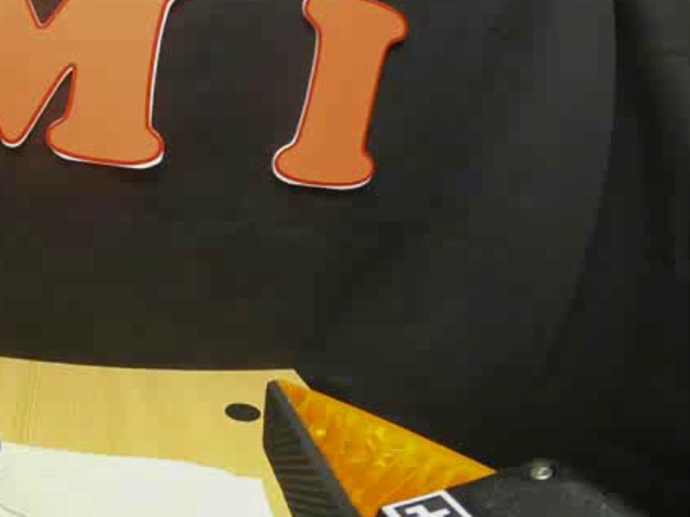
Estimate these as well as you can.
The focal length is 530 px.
Give the pixel coordinates of the worktop. 89,399
